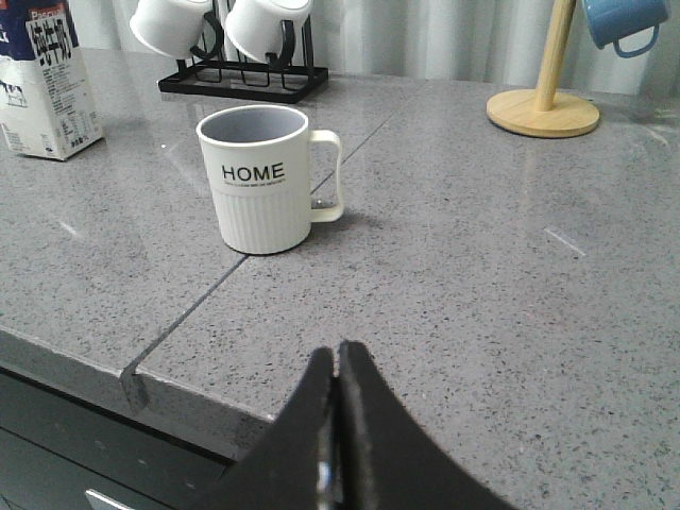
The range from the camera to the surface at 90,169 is 0.560 metres.
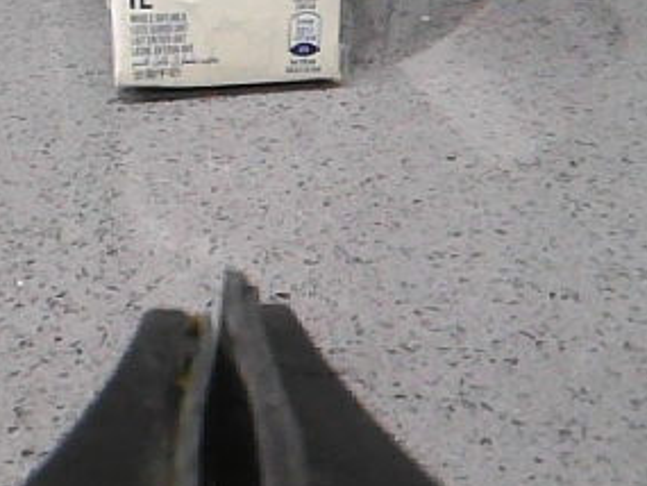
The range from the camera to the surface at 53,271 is 0.270 metres.
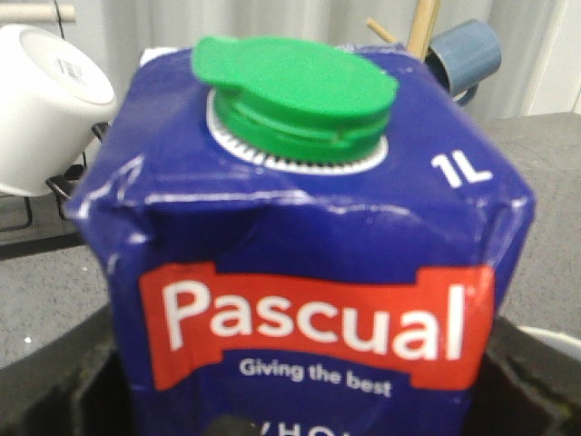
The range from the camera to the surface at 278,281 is 0.061 metres.
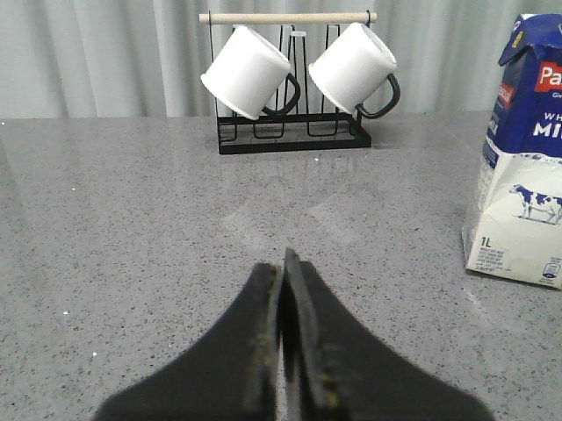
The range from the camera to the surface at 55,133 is 0.689 metres.
